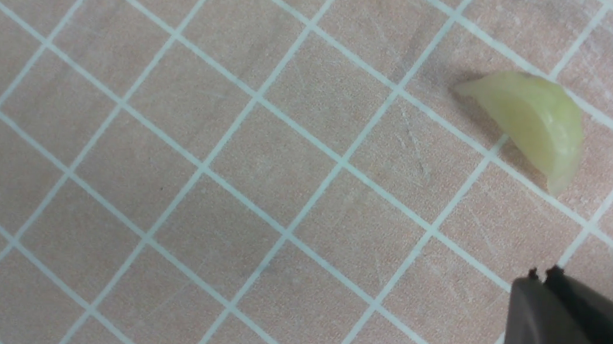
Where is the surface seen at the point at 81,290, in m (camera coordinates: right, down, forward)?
(-0.101, 0.054, 0.244)

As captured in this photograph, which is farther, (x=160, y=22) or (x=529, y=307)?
(x=160, y=22)

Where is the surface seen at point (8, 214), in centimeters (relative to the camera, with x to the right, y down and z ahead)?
(-13.8, 2.0, 25.4)

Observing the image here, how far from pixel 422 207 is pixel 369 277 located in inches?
1.48

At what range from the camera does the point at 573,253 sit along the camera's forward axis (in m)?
0.215

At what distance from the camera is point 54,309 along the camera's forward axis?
245 mm

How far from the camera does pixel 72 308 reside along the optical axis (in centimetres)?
24.3

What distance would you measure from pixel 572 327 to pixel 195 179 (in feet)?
0.607

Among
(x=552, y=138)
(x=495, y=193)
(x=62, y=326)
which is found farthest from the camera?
(x=62, y=326)

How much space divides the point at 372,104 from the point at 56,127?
0.483ft

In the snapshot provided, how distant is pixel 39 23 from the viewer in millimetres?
264

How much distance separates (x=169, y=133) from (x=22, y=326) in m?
0.110

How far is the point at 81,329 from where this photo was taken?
0.793 feet

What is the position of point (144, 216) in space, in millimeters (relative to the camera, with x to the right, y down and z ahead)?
(-73, 20, 244)

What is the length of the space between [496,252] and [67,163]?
7.74 inches

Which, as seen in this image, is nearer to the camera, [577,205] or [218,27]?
[577,205]

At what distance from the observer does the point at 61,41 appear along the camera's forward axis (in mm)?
261

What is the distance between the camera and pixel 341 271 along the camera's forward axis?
8.97 inches

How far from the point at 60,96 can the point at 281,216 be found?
0.120 m

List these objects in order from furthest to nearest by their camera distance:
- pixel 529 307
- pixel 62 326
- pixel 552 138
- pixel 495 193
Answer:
1. pixel 62 326
2. pixel 495 193
3. pixel 552 138
4. pixel 529 307

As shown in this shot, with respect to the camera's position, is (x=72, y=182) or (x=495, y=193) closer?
(x=495, y=193)

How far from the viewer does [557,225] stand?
8.55 inches

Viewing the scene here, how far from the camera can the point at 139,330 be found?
23.8 cm
